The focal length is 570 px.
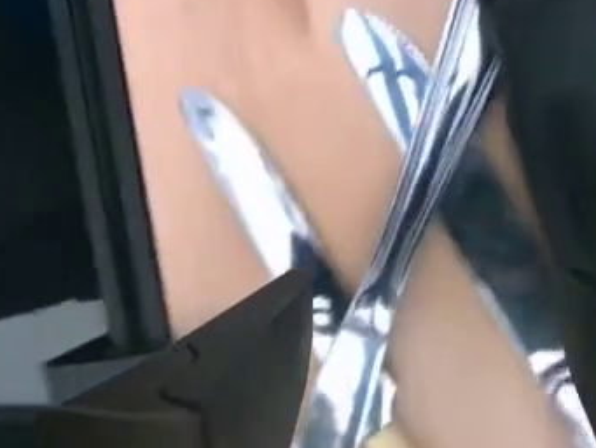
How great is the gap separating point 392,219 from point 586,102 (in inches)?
2.18

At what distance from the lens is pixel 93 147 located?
174mm

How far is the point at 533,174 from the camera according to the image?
0.126 meters

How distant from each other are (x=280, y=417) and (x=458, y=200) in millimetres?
76

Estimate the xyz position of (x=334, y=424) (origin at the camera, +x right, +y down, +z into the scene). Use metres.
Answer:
(0.011, 0.055, 0.158)

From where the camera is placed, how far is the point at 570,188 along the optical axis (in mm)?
121

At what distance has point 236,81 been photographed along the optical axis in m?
0.159

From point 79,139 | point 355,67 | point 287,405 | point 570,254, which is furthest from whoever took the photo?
point 79,139

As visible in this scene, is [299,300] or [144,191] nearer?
[299,300]

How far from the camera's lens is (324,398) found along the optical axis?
0.514 ft

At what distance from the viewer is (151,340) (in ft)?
0.577

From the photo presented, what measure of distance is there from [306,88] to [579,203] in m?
0.076

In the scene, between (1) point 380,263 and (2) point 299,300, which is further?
(1) point 380,263

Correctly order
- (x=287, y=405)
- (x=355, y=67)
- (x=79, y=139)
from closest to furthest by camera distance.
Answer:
1. (x=287, y=405)
2. (x=355, y=67)
3. (x=79, y=139)

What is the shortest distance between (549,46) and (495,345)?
0.076 metres

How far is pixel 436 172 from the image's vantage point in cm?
14.0

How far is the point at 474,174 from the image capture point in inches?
5.38

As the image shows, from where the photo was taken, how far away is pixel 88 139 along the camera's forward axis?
0.175 m

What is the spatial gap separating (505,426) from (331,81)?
10.2 centimetres

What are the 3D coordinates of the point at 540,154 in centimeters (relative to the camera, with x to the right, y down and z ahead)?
(5.7, -1.6, 12.4)

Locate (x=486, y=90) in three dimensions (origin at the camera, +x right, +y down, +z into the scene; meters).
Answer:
(0.047, -0.033, 0.133)

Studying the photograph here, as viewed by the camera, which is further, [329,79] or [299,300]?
[329,79]

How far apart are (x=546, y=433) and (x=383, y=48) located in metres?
0.109
